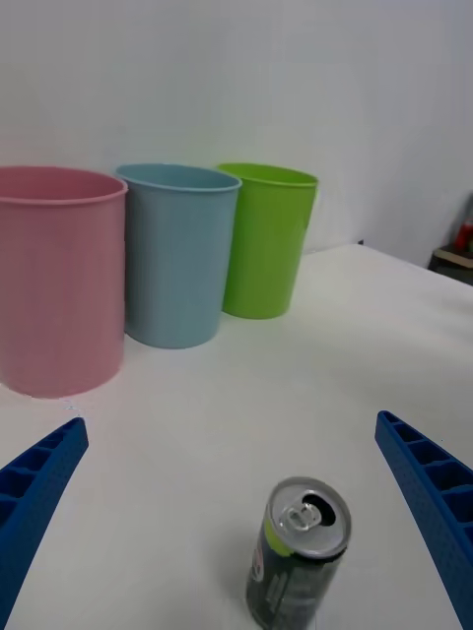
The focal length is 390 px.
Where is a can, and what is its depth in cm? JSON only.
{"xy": [299, 565], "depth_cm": 22.1}
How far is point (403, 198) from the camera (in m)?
1.154
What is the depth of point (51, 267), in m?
0.363
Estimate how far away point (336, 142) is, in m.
0.824
